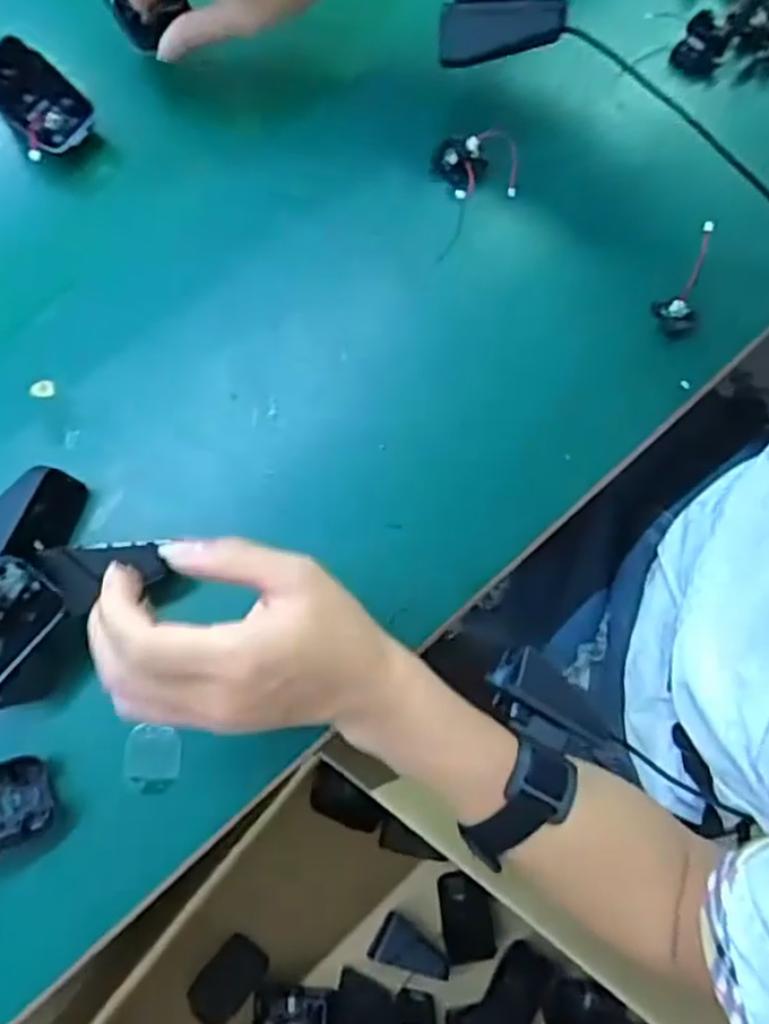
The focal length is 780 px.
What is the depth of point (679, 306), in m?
0.447
